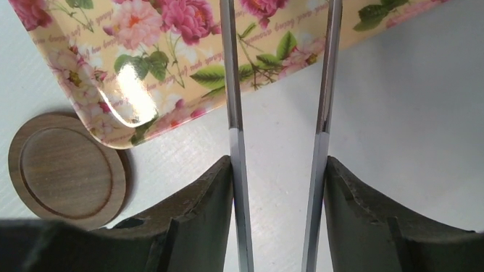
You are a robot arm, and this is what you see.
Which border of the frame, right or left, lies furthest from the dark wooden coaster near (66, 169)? right
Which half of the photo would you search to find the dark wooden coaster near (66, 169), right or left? left
